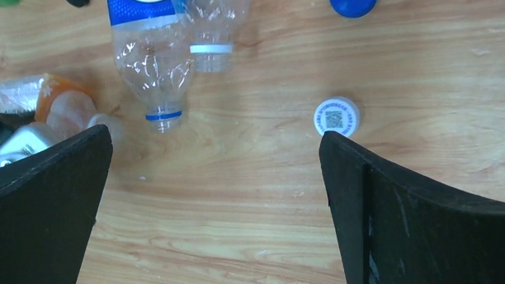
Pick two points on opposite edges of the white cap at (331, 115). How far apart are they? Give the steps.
True size ≈ 3.0 cm
Endpoints: (313, 114), (360, 117)
Size in pixels = sqrt((360 - 313)^2 + (117 - 114)^2) = 47 px
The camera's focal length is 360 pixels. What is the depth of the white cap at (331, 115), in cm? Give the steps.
Depth = focal length * true size / size in pixels = 360 * 3.0 / 47 = 23.0 cm
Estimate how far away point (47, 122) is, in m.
0.313
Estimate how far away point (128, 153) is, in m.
0.349
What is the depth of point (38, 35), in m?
0.400
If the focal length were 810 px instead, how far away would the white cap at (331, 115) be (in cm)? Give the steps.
Depth = focal length * true size / size in pixels = 810 * 3.0 / 47 = 51.7 cm
